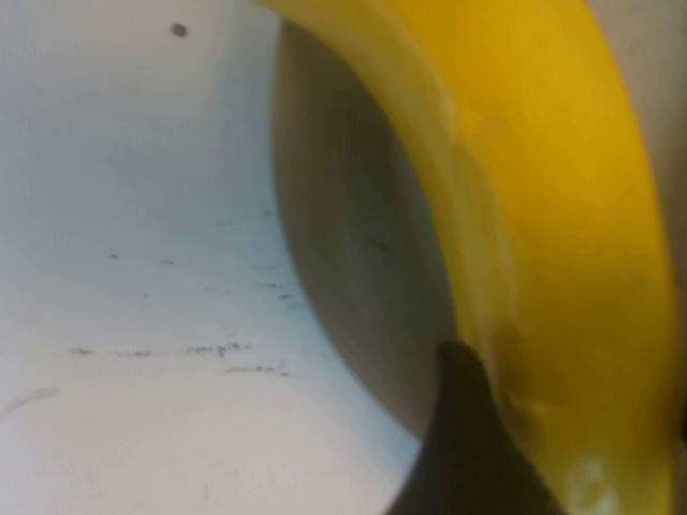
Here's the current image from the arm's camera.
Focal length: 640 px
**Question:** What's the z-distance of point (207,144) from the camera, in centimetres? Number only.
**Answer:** 16.9

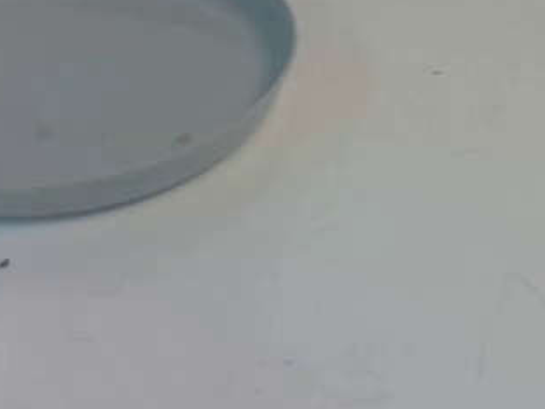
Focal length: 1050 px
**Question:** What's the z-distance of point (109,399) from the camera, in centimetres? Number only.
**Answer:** 30.0

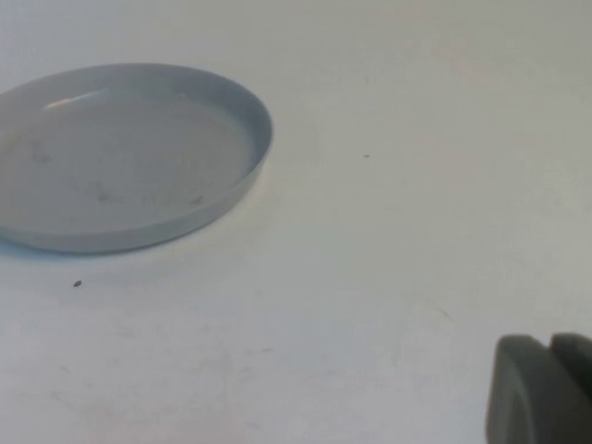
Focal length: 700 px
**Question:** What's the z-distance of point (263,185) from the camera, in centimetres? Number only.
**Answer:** 41.0

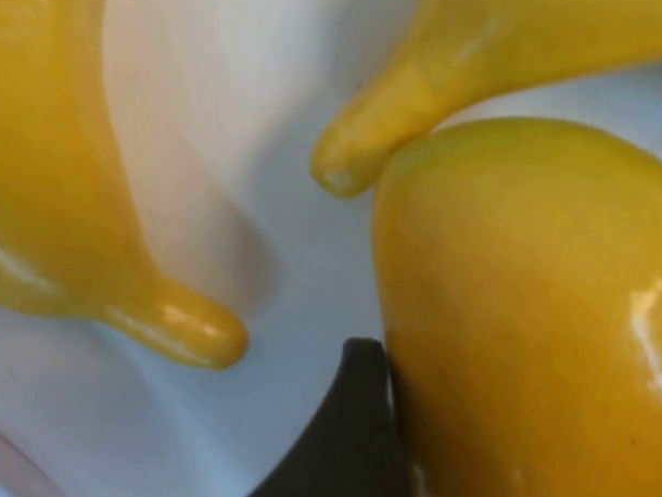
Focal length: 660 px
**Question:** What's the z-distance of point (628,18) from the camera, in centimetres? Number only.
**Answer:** 8.9

